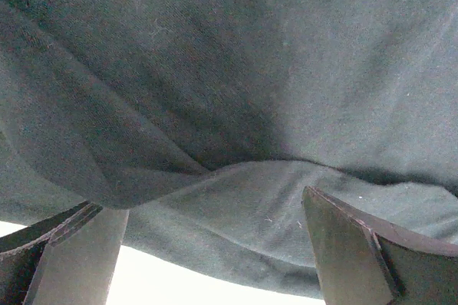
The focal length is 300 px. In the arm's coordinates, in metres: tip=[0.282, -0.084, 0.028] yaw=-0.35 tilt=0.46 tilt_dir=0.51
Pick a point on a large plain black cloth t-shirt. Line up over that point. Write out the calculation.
Large plain black cloth t-shirt: pixel (186, 99)
Going straight down, the gripper lands at: (207, 178)
Gap right in the picture ≈ -0.009 m
Gap up in the picture ≈ 0.044 m
Picture right, in the arm's axes = (cos(yaw), sin(yaw)) = (cos(-0.35), sin(-0.35)) = (0.939, -0.343)
Picture up, in the arm's axes = (-sin(yaw), cos(yaw)) = (0.343, 0.939)
Move = gap right × picture right + gap up × picture up = -0.009 × (0.939, -0.343) + 0.044 × (0.343, 0.939) = (0.007, 0.044) m
Goal = tip + move = (0.282, -0.084) + (0.007, 0.044) = (0.289, -0.040) m
Length of the move = √(0.007² + 0.044²) = 0.045 m
Lined up before the move (within 0.02 m)? 0.045 ≥ 0.02, so no
